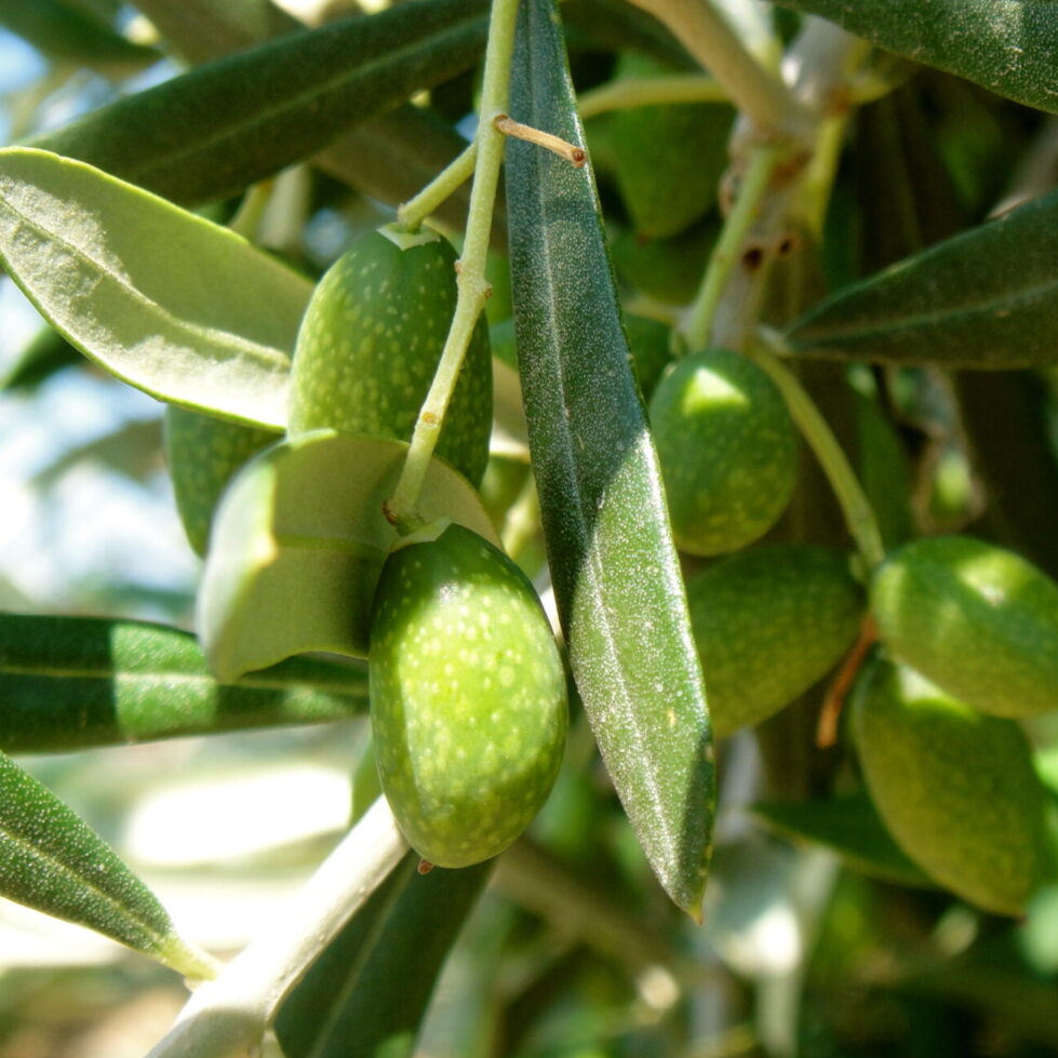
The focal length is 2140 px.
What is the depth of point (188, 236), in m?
0.161
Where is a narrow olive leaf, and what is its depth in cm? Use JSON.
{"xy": [599, 481], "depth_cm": 14.2}
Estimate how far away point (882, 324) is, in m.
0.181
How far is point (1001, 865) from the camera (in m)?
0.184
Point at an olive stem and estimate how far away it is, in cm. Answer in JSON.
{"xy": [828, 457], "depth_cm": 18.9}
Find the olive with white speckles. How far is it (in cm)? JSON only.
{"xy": [461, 698], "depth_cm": 13.6}
